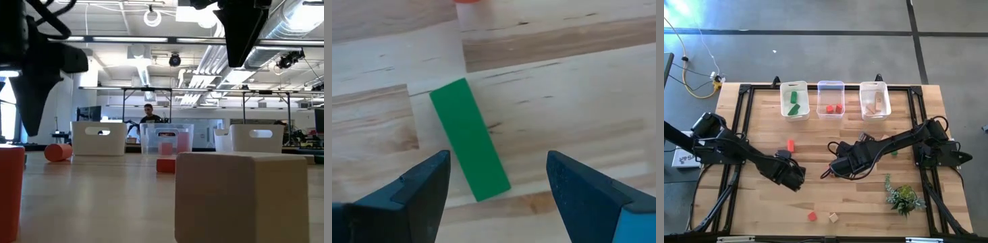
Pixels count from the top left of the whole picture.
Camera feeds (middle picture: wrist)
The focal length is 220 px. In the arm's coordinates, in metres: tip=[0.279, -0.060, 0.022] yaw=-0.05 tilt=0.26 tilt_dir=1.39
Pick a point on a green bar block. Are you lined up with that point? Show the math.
Green bar block: pixel (470, 140)
Where the gripper would land: (498, 150)
Gap right in the image ≈ -0.016 m
Gap up in the image ≈ 0.006 m
Image right, in the arm's axes = (cos(yaw), sin(yaw)) = (cos(-0.05), sin(-0.05)) = (0.999, -0.050)
Image up, in the arm's axes = (-sin(yaw), cos(yaw)) = (0.050, 0.999)
Move = gap right * image right + gap up * image up = -0.016 * (0.999, -0.050) + 0.006 * (0.050, 0.999) = (-0.016, 0.007) m
New position = tip + move = (0.279, -0.060) + (-0.016, 0.007) = (0.263, -0.053) m
Length of the move = sqrt((-0.016)^2 + 0.007^2) = 0.017 m
Lined up (within 0.02 m)? 0.017 < 0.02, so yes
